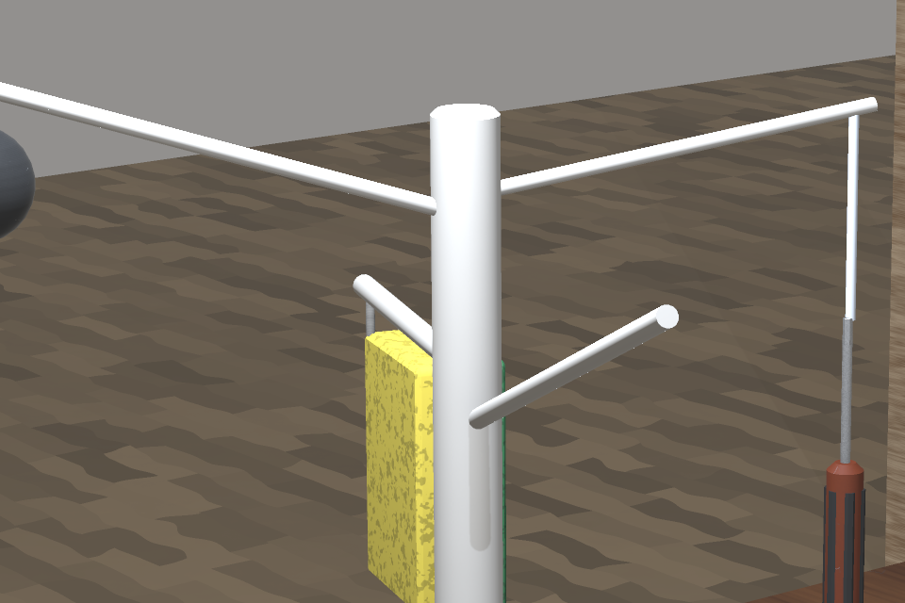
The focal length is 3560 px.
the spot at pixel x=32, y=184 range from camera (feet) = 3.9
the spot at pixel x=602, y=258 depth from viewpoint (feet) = 16.8
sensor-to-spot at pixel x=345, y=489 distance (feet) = 13.0
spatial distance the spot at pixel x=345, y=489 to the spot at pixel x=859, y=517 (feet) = 8.8
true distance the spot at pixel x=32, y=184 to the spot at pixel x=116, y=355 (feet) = 11.2
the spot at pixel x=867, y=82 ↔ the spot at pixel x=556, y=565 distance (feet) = 9.8
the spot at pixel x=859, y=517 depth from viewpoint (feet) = 4.3
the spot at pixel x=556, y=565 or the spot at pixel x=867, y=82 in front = spot at pixel x=556, y=565
